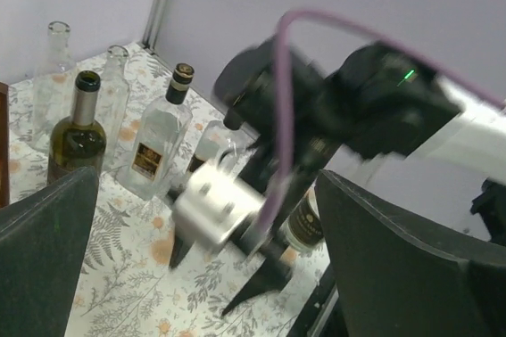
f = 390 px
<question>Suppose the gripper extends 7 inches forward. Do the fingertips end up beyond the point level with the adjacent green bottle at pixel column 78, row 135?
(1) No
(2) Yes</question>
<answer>1</answer>
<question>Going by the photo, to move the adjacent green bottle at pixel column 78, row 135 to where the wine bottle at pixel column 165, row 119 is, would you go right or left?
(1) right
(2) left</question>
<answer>1</answer>
